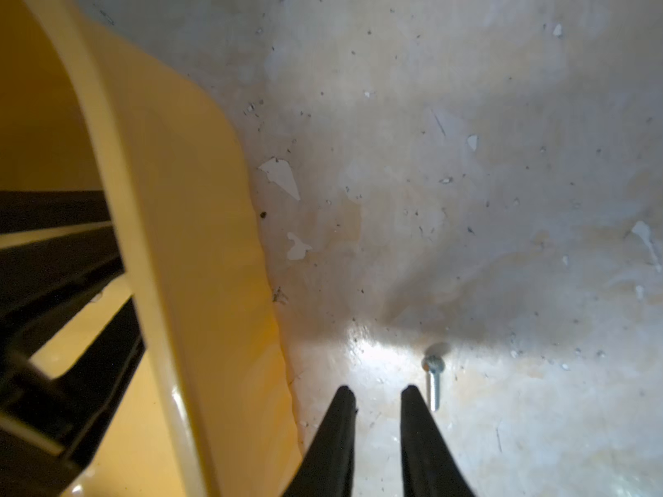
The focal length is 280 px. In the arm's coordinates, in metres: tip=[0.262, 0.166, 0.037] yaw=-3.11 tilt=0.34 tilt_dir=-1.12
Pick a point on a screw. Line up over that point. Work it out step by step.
Screw: at (433, 361)
Spot straight below the gripper: (372, 356)
Error right in the picture ≈ 0.026 m
Error up in the picture ≈ 0.001 m
Picture right, in the arm's axes = (cos(yaw), sin(yaw)) = (cos(-3.11), sin(-3.11)) = (-1.000, -0.032)
Picture up, in the arm's axes = (-sin(yaw), cos(yaw)) = (0.032, -1.000)
Move = error right * picture right + error up * picture up = 0.026 * (-1.000, -0.032) + 0.001 * (0.032, -1.000) = (-0.026, -0.002) m
New position = tip + move = (0.262, 0.166) + (-0.026, -0.002) = (0.236, 0.164) m
Length of the move = sqrt((-0.026)^2 + (-0.002)^2) = 0.026 m
Lined up already (within 0.02 m)? 0.026 >= 0.02, so no
